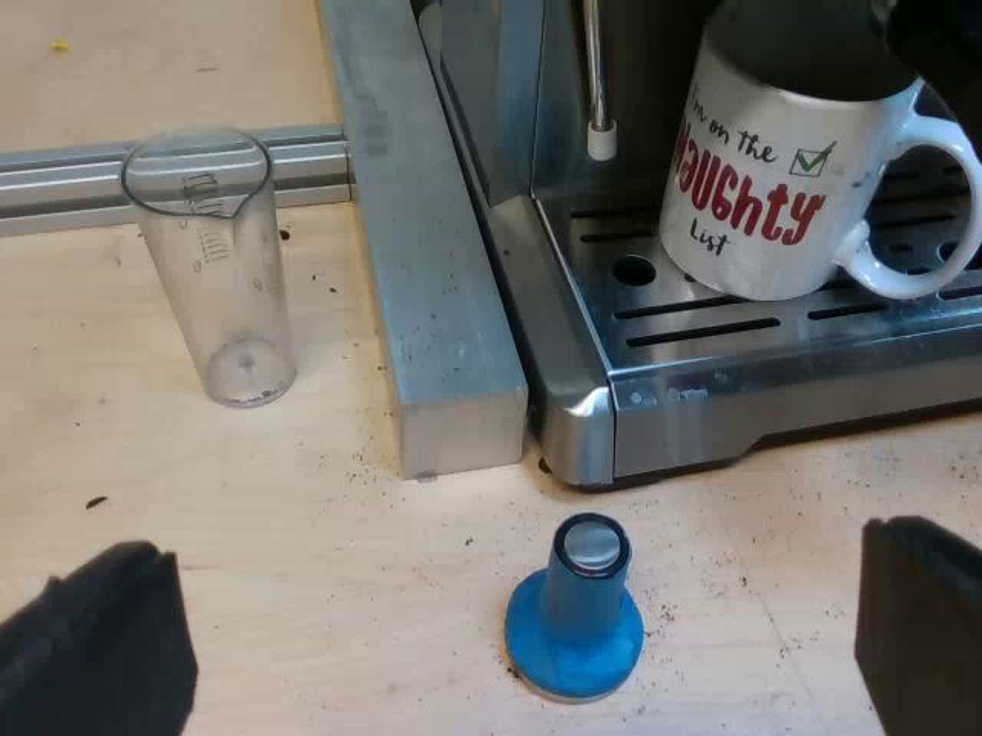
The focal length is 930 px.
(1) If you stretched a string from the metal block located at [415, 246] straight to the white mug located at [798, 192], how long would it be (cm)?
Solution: Best guess: 15.8 centimeters.
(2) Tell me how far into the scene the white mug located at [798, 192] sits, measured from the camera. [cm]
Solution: Looks like 34.2 centimeters.
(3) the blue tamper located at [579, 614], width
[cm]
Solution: 4.7 centimeters wide.
